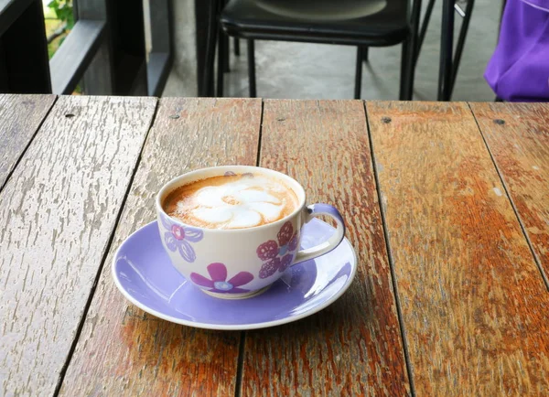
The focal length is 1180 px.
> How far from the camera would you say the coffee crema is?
744 millimeters.
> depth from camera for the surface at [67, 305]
Around 739 millimeters.
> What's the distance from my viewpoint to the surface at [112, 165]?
About 934 millimeters from the camera.
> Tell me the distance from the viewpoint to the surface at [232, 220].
Looks like 720 millimeters.
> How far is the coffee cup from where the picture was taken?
699 millimeters or so.
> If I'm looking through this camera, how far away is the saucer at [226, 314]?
Close to 719 millimeters.
